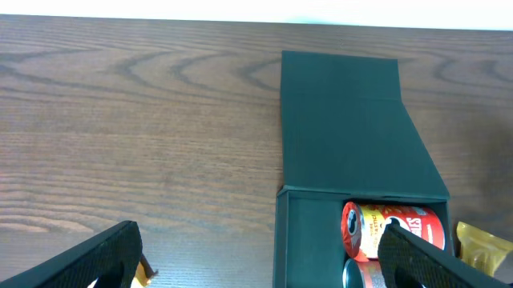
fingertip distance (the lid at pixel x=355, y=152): 28 cm
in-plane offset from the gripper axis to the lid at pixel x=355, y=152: 13 cm right and 9 cm down
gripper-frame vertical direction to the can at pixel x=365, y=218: down
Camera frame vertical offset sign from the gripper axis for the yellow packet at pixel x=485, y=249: down
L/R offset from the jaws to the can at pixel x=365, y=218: 13 cm right
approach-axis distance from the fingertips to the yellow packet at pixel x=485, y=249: 20 cm
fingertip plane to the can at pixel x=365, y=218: 17 cm
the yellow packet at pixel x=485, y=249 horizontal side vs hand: right
